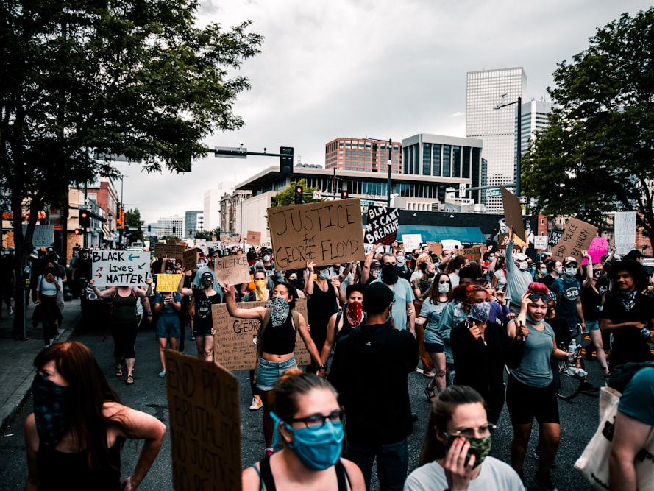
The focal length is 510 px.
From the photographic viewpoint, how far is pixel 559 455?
5108 mm

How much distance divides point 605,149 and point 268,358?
70.5ft

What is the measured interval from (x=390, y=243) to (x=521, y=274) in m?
3.69

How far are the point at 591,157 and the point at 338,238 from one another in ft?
63.1

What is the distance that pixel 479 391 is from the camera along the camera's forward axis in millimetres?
4513

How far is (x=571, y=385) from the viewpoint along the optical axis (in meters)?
7.10

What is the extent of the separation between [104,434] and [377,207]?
8.70 meters

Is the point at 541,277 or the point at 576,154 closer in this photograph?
the point at 541,277

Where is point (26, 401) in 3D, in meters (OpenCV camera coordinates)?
(-4.13, 2.15, 7.14)

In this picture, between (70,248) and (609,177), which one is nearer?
(609,177)

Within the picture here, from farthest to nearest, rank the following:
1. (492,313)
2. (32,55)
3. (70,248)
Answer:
(70,248)
(32,55)
(492,313)

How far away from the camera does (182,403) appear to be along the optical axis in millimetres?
2369

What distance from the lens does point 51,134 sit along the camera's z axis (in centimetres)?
1080

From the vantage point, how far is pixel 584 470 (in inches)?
99.2

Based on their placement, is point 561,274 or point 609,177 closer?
point 561,274

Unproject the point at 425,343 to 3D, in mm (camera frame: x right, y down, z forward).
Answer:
(1292, 1282, 6668)

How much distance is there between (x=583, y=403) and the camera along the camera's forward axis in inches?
270

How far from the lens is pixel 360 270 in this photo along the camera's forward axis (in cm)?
840

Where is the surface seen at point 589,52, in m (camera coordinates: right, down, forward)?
(11.87, -8.70, 22.83)

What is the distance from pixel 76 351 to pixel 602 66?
25052mm

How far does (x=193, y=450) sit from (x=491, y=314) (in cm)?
363

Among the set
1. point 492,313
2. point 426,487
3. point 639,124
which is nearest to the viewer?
point 426,487

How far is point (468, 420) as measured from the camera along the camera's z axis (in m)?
2.29
